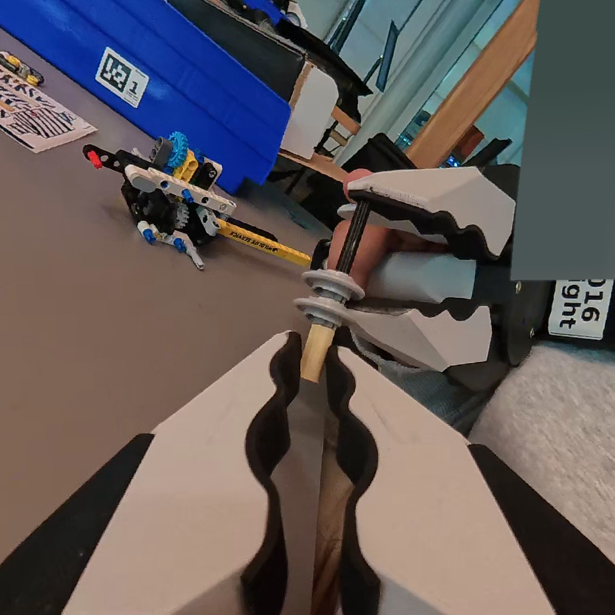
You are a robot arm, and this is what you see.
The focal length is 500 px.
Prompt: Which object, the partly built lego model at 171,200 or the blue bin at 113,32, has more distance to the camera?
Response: the blue bin

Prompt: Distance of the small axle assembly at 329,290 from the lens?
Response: ~149 mm

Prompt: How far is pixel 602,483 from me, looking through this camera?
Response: ~180 mm

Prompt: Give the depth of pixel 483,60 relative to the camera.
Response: ~2739 mm

